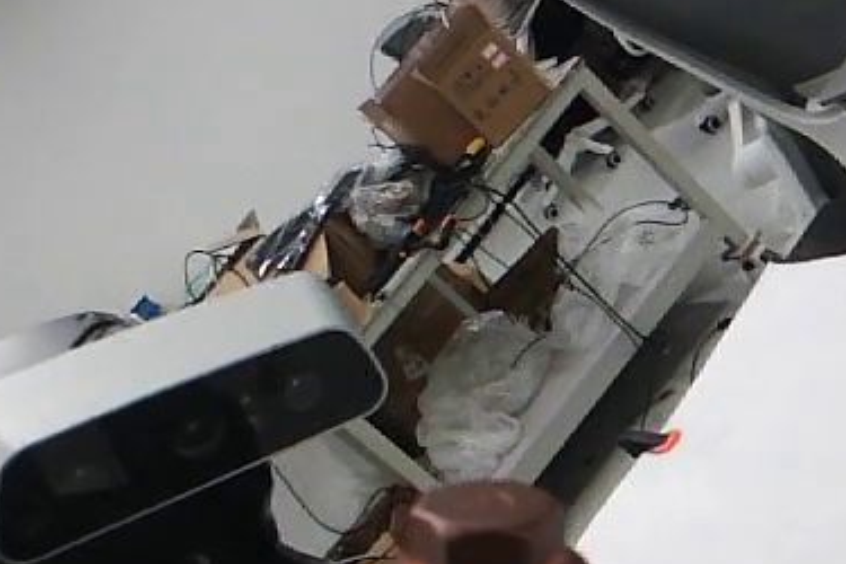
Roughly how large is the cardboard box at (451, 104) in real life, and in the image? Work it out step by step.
Real size ≈ 32.2 cm
Edge pixels: (416, 144), (510, 40)
Apparent size = √((510 − 416)² + (144 − 40)²) = 140 px
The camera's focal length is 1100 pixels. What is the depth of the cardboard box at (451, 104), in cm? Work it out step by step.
Distance = focal length × real size / apparent size = 1100 × 32.2 / 140 = 253.0 cm
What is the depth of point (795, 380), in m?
0.698
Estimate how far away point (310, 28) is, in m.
4.052
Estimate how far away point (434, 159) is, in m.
2.655
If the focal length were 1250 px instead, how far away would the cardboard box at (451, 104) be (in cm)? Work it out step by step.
Distance = focal length × real size / apparent size = 1250 × 32.2 / 140 = 287.5 cm
